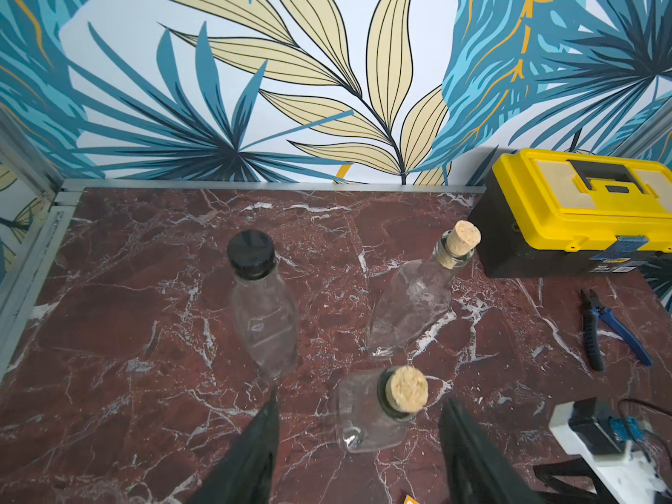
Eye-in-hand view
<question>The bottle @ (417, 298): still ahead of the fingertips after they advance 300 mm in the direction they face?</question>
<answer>No.</answer>
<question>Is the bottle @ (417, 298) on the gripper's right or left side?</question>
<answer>right</answer>
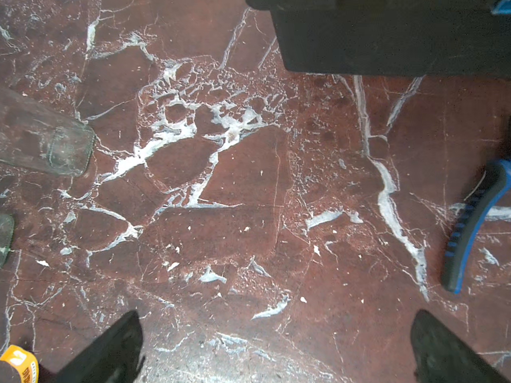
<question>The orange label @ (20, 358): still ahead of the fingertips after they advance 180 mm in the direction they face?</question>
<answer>No.</answer>
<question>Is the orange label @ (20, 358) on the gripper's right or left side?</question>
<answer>left</answer>
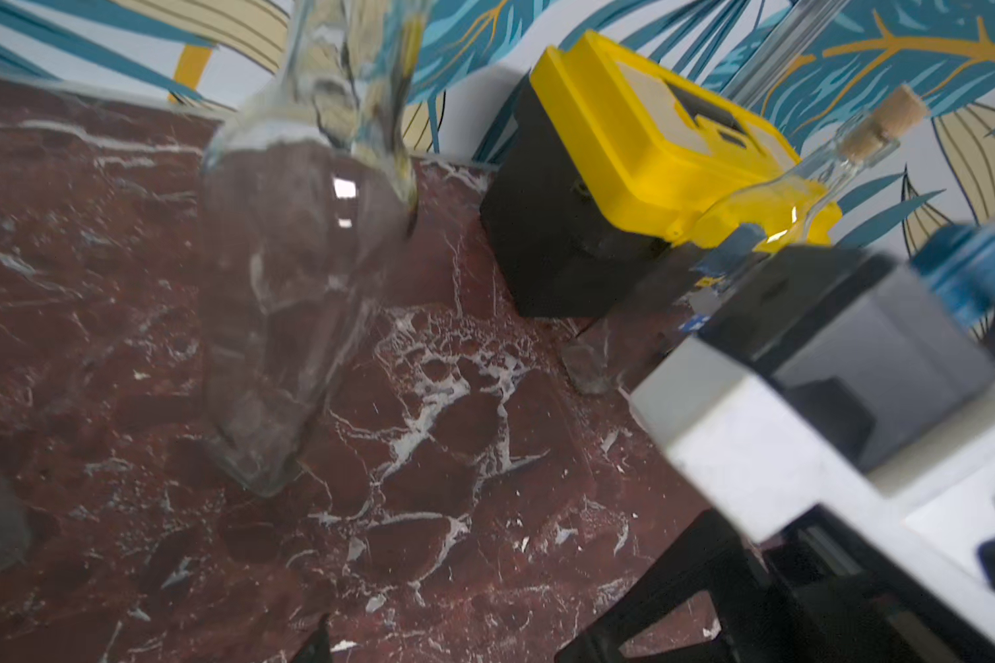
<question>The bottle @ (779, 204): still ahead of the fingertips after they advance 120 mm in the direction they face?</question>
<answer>Yes.</answer>
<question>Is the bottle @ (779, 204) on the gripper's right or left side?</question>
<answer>right</answer>
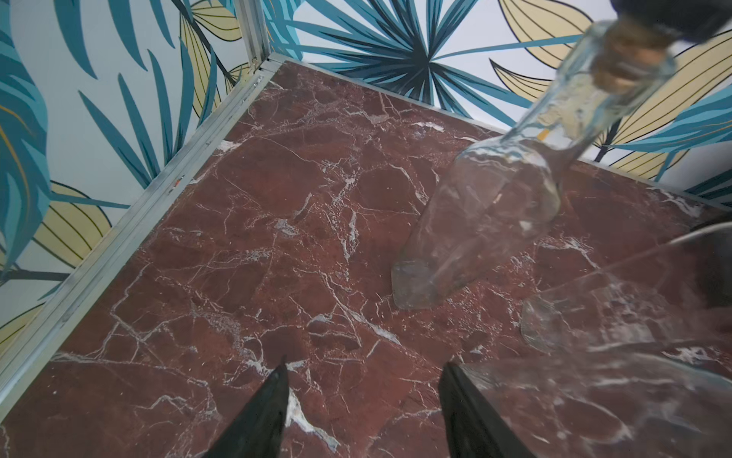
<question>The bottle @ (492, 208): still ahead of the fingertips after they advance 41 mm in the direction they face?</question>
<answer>Yes.</answer>
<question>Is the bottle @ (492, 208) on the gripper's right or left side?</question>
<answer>right</answer>
